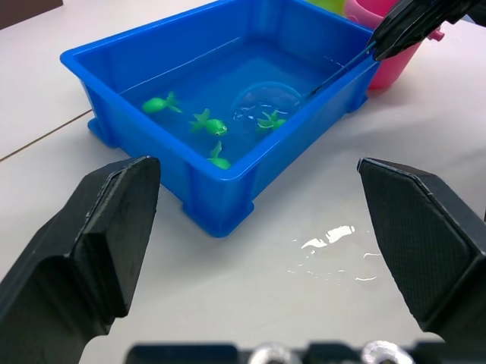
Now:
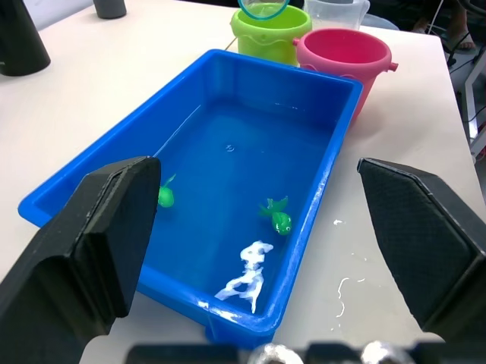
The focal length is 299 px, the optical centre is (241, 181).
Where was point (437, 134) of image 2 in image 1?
[470, 120]
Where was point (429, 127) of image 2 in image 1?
[464, 111]
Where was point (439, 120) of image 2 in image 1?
[478, 108]
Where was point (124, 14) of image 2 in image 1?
out of view
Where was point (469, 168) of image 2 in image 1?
out of view
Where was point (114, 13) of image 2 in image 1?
out of view
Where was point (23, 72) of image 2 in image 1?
out of view
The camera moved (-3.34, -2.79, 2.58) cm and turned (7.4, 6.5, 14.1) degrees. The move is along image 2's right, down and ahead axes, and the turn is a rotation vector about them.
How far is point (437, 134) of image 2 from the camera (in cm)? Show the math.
Match in image 1: (470, 120)
Lens distortion: small
Without the rotation = (470, 120) rotated by (-7.4, -6.5, -14.1) degrees = (401, 117)
Disparity in x = 401 - 437 = -36 px
Pixels from centre = 401 - 241 = 160 px
Depth = (focal length · move right - pixels from centre · move ahead) / disparity = (299 · (-3.34) - 160 · 2.58) / (-36) = (-998.66 - 412.8) / (-36) = -1411.46 / (-36) = 39.2 cm
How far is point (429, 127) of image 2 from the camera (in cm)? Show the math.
Match in image 1: (464, 111)
Lens distortion: too large to triangulate
Depth by eye ≈ 39.8 cm
